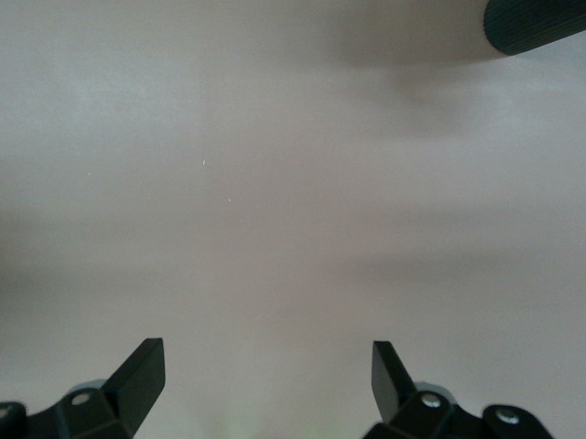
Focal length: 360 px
Operator: Point <327, 234> is how far from the camera in mm? A rough figure will do.
Robot: That's 555 millimetres.
Operator: please estimate depth for point <566, 16>
(Unit: mm) A rough figure will do.
Robot: That's 366 millimetres.
Operator: What is the distance between the camera and point <240, 322> in mm? A rough figure will do.
Robot: Its depth is about 588 millimetres.
Operator: Estimate how far from the lens point <174, 354> is. (Unit: mm) A rough figure will do.
Robot: The camera is 600 millimetres from point <174, 354>.
Operator: how far is point <139, 402> from point <240, 322> in real life
(Unit: mm) A rough figure will do.
Robot: Straight line: 474 millimetres.
Operator: Any idea how far point <110, 381> is from point <224, 287> in mm? A rough figure will do.
Robot: Close to 463 millimetres.
